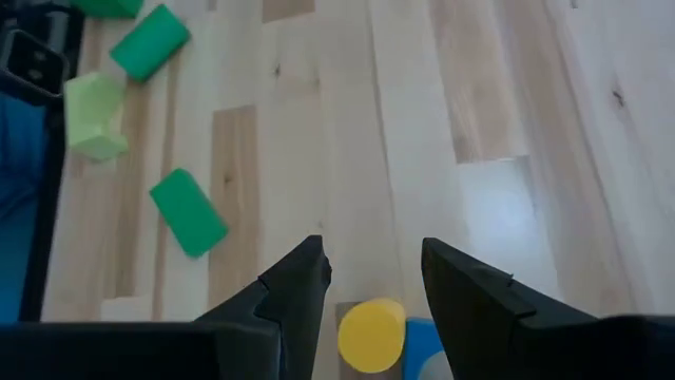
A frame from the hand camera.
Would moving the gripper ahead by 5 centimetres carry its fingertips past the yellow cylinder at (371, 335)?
Yes

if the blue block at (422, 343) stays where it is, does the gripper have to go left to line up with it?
No

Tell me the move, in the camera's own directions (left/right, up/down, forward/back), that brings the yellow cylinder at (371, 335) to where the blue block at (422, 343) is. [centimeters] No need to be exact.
3 centimetres to the right, 1 centimetre down, 2 centimetres forward

